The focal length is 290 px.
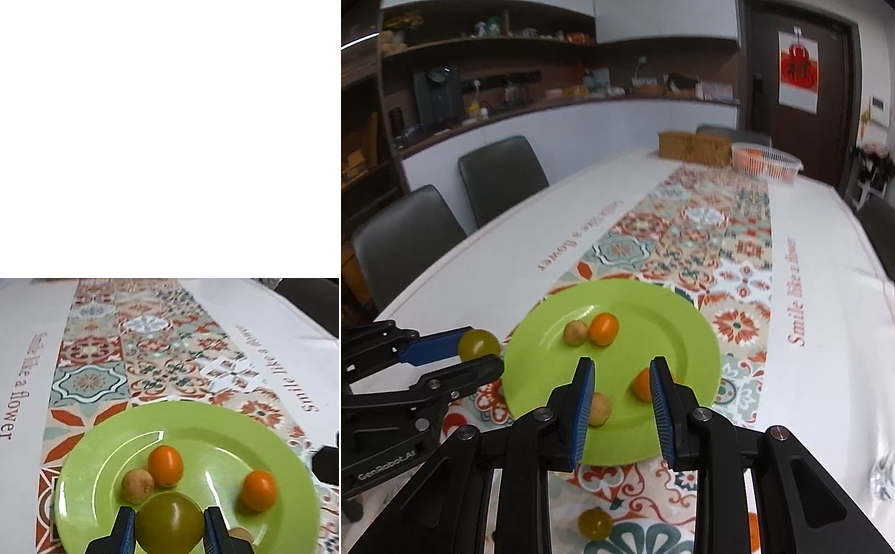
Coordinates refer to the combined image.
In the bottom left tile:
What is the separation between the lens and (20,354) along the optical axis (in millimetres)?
417

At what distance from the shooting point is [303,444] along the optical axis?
0.994ft

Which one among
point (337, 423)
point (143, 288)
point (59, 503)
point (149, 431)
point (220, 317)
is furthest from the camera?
point (143, 288)

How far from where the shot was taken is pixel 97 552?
87mm

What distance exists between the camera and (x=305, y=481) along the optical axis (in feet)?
0.774

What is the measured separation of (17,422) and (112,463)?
13.6cm

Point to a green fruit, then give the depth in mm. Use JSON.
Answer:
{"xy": [170, 527], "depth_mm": 106}

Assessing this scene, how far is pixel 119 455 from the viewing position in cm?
25.6

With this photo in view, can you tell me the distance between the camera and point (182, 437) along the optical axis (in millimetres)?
284

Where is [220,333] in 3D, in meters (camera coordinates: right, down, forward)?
(0.091, -0.150, 0.513)

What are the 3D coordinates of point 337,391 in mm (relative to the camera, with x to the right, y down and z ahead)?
(261, -42, 403)

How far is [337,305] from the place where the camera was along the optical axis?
61.0cm

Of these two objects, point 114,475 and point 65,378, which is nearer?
point 114,475

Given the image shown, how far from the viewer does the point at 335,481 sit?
11.9 cm

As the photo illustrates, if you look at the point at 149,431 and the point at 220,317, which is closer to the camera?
the point at 149,431

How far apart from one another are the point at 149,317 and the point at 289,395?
308 millimetres

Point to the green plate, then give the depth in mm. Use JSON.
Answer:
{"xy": [96, 512], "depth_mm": 209}

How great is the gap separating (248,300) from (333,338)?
0.248 m

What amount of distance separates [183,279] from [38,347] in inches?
21.68
